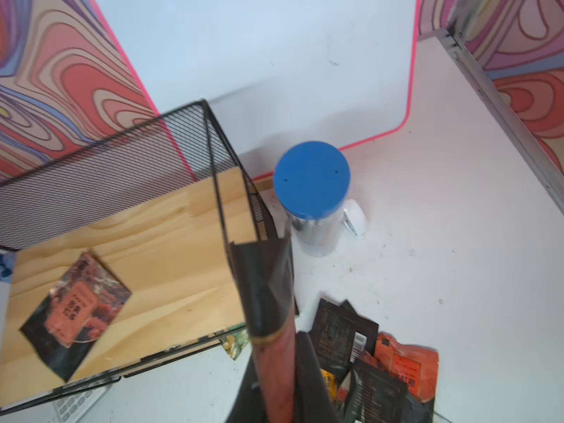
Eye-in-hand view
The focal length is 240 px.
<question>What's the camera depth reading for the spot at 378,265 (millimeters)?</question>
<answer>359 mm</answer>
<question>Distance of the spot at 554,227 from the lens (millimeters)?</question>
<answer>331 mm</answer>
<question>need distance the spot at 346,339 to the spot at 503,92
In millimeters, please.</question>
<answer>514 mm</answer>
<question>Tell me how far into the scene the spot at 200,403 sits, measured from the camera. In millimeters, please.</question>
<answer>345 mm</answer>
